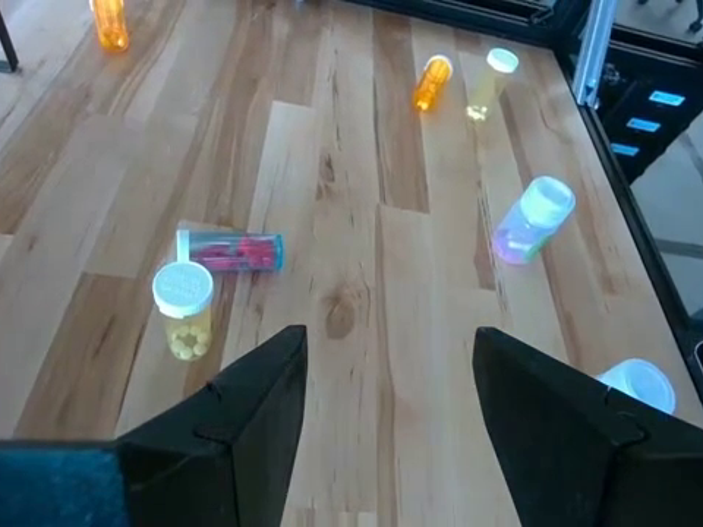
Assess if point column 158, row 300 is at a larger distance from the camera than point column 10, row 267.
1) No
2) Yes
1
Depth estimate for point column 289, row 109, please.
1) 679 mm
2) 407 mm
2
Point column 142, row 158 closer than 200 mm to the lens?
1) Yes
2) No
2
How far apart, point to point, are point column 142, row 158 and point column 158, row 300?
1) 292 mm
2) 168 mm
2
